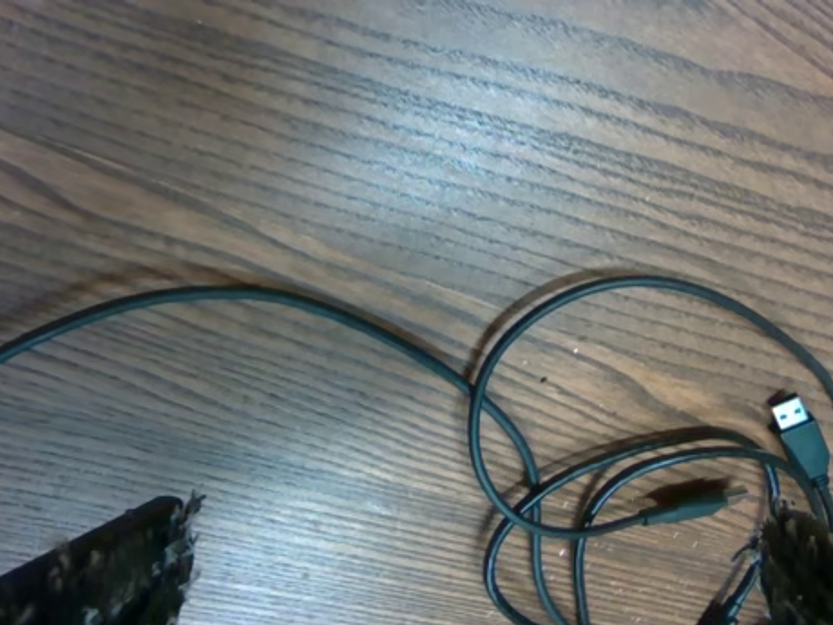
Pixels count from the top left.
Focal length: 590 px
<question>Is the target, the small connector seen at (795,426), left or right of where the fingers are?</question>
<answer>Right</answer>
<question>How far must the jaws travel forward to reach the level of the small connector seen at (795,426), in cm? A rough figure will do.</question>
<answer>13cm</answer>
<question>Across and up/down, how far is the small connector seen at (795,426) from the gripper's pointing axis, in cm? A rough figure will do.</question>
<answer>13cm to the right, 7cm down</answer>
